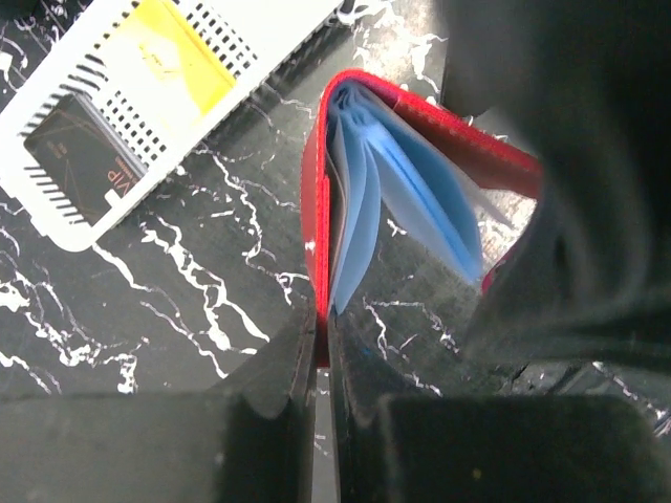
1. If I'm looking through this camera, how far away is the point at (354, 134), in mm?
~119 millimetres.
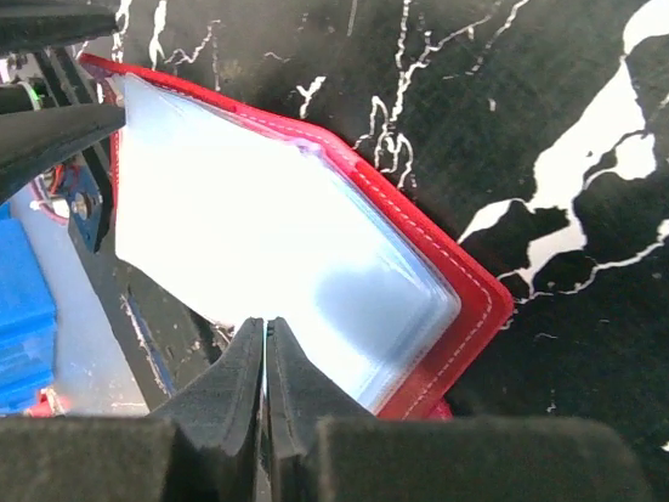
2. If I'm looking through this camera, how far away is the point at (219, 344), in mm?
~270 millimetres.
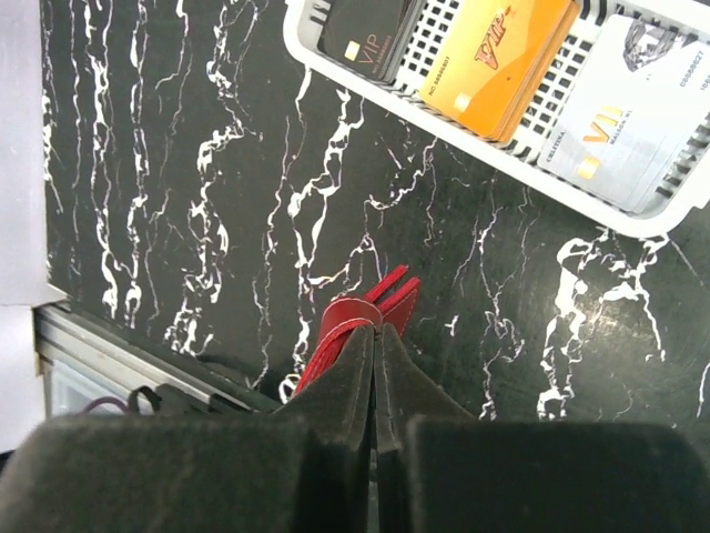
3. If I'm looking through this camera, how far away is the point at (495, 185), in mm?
~316 millimetres.
